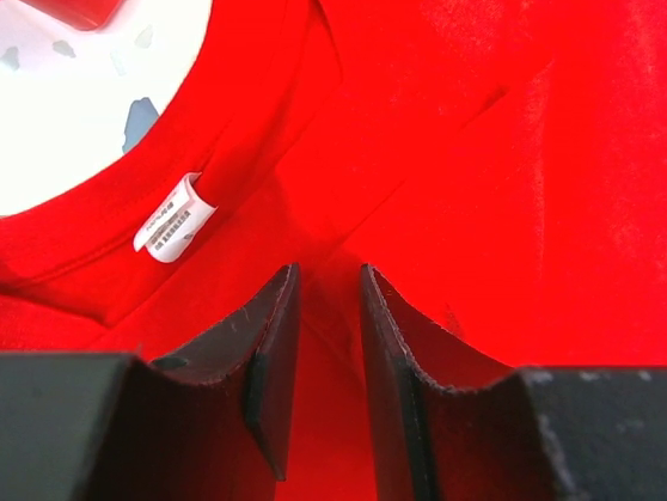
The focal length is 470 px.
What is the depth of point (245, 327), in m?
0.09
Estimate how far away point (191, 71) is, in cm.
15.9
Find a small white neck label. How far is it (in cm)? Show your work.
Location: (167, 232)
Edges: (160, 207), (194, 233)
Size in pixels = √((194 − 160)² + (233 − 207)²) = 43 px
Physical size ≈ 1.3 cm
Distance from the camera = focal length × physical size ÷ size in pixels = 470 × 1.3 ÷ 43 = 14.2 cm
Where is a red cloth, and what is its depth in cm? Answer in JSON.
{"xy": [459, 109], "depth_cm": 15.3}
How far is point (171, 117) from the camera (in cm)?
16.0
